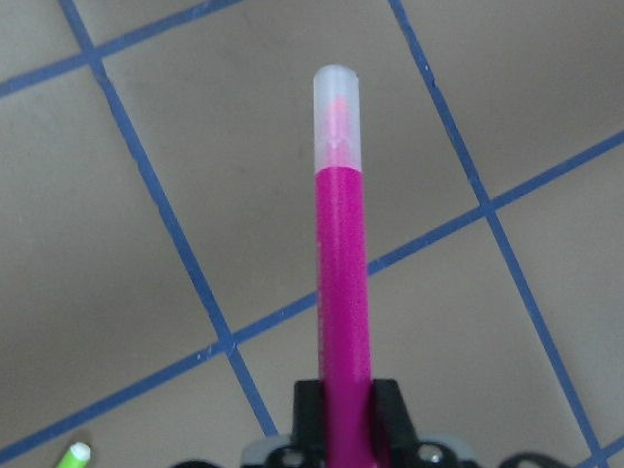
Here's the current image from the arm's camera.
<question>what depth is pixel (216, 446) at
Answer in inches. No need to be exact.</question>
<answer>The camera is 16 in from pixel (216, 446).</answer>
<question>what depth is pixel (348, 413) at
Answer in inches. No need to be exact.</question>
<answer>The camera is 6 in from pixel (348, 413).</answer>
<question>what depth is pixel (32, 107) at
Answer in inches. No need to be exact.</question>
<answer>The camera is 15 in from pixel (32, 107).</answer>
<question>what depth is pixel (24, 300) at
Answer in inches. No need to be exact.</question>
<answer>The camera is 15 in from pixel (24, 300).</answer>
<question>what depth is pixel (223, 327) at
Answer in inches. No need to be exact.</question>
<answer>The camera is 16 in from pixel (223, 327).</answer>
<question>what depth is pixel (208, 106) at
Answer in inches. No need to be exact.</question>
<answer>The camera is 16 in from pixel (208, 106).</answer>
